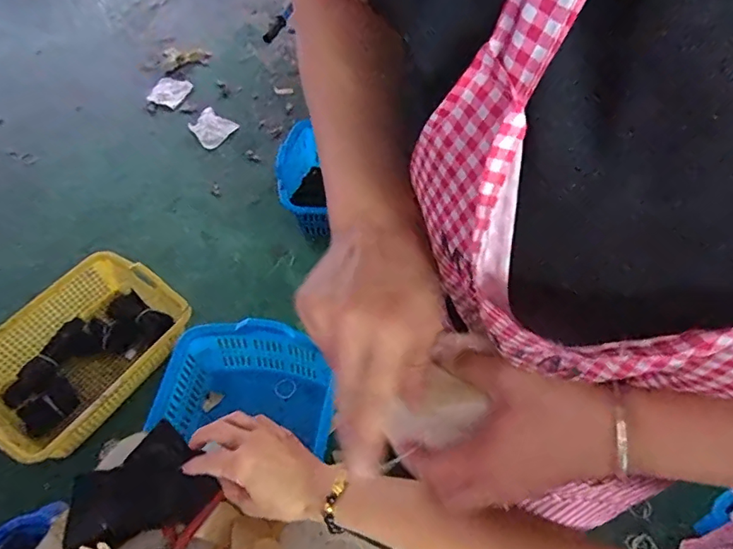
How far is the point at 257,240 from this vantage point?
158.8 cm

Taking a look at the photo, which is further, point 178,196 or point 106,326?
point 178,196

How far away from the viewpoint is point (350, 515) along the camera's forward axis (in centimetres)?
40.6

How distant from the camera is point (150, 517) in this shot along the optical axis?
1.537ft

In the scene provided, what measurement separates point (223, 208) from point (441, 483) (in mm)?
1507

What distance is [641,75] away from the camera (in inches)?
6.61

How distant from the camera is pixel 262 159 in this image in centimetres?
183.1

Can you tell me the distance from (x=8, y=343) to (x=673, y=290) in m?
1.552

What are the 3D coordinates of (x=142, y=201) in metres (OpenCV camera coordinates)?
(-0.750, -0.243, 1.704)

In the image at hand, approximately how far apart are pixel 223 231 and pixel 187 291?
0.900 feet

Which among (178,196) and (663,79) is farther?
(178,196)

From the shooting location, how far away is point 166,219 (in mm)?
1658

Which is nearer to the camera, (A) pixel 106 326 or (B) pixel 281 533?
(B) pixel 281 533

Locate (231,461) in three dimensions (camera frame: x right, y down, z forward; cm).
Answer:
(-12.1, 16.8, 45.0)

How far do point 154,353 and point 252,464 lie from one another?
957 mm

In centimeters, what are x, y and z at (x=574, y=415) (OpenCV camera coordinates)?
(11.4, 7.7, 27.0)

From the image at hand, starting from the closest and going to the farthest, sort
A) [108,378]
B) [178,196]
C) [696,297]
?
[696,297] → [108,378] → [178,196]

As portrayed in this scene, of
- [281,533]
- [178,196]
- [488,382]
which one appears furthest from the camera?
[178,196]

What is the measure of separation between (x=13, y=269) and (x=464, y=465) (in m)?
1.786

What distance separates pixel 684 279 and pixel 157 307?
4.717 ft

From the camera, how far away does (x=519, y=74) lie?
0.597 ft

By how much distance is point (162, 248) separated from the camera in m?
1.564

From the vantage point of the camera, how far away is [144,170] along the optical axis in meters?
1.795
